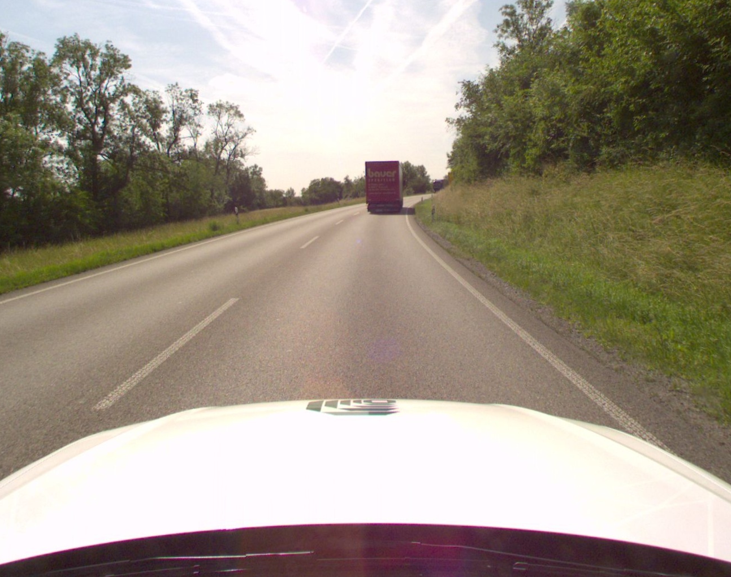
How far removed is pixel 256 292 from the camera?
344 inches

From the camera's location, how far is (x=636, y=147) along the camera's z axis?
14380 millimetres

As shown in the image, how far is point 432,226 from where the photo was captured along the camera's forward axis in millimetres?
24085

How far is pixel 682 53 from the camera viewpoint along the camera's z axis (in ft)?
37.2

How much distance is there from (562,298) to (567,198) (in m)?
7.85

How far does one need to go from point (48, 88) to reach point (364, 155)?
27399mm

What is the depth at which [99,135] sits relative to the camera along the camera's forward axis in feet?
185

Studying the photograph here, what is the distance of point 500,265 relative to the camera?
37.8 ft

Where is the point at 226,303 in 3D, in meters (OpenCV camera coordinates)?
(-1.99, 0.19, 7.83)

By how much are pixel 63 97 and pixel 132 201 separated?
64.4 ft

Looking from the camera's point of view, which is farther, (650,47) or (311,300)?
(650,47)

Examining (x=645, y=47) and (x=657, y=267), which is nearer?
(x=657, y=267)

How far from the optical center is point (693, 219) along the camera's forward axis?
8.59m

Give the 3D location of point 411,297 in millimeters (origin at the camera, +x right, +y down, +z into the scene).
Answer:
(645, 101, 8211)

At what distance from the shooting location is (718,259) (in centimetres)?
639

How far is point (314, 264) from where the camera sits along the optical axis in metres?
12.0

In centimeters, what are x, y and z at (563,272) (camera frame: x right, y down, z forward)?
(336, -31, 964)

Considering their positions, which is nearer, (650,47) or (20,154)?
(650,47)

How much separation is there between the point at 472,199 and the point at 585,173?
14.3m

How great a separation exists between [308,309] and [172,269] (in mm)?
5559

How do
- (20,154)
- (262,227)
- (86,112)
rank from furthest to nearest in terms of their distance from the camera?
(86,112) → (20,154) → (262,227)

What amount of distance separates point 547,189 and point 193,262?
38.4 ft

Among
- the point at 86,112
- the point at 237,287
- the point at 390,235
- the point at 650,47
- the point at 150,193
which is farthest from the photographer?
the point at 150,193
